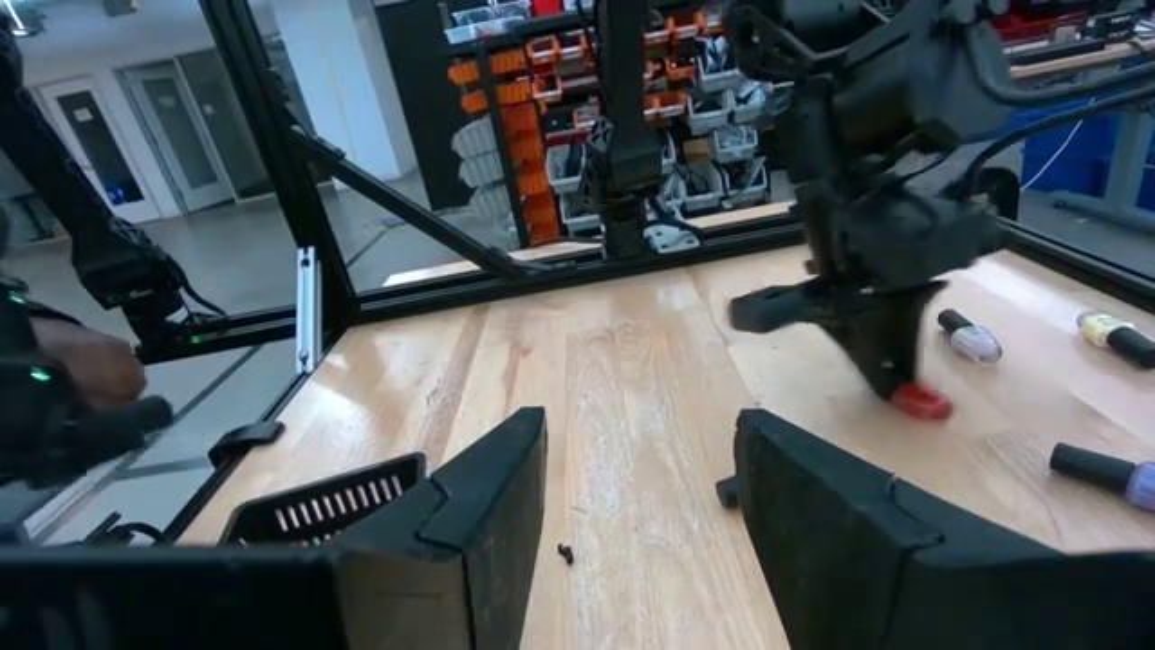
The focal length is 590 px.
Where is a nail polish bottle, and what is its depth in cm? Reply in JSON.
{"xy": [971, 340], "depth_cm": 42.0}
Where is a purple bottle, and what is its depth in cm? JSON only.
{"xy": [1108, 472], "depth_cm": 29.3}
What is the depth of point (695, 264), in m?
0.692
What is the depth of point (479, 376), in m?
0.544
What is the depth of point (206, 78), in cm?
460.1
